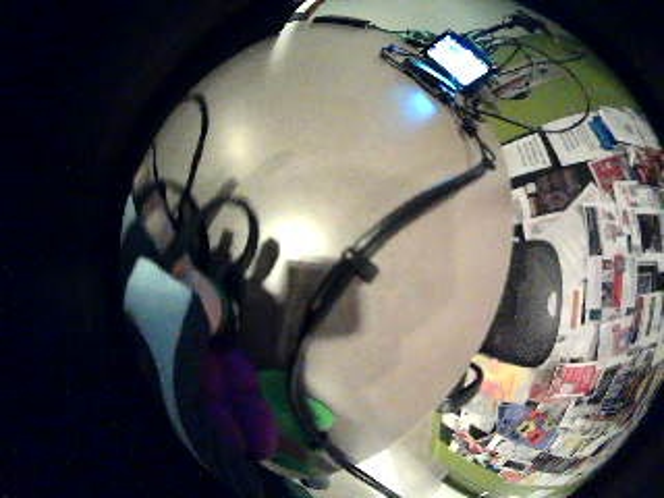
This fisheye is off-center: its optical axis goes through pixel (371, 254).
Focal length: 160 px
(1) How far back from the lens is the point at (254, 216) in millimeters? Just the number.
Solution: 56
